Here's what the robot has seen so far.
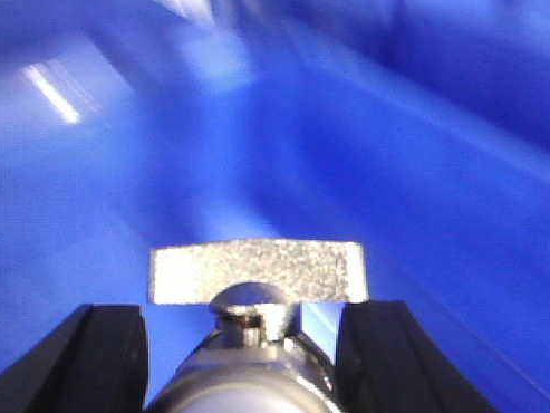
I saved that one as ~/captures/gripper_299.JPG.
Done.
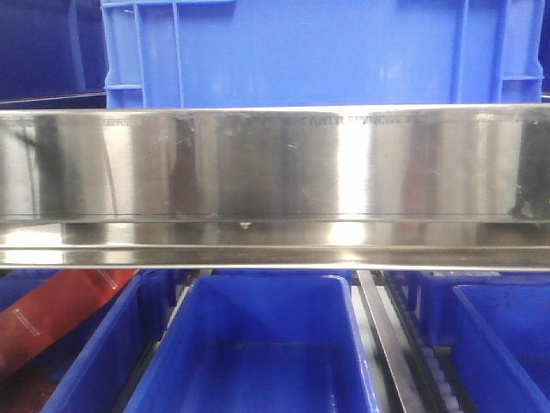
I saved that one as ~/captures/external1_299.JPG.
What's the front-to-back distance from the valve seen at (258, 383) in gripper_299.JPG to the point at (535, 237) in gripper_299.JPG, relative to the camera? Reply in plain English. With the valve seen at (258, 383) in gripper_299.JPG set to zero depth, the point at (535, 237) in gripper_299.JPG sits at 0.236m.
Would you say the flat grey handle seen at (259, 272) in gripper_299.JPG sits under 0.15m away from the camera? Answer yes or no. Yes
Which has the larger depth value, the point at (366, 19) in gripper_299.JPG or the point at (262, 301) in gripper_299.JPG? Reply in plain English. Between the point at (366, 19) in gripper_299.JPG and the point at (262, 301) in gripper_299.JPG, the greater distance from the camera belongs to the point at (366, 19) in gripper_299.JPG.
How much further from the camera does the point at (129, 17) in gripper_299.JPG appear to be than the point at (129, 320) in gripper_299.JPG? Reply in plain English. How much farther the point at (129, 17) in gripper_299.JPG is than the point at (129, 320) in gripper_299.JPG from the camera: 0.655m.
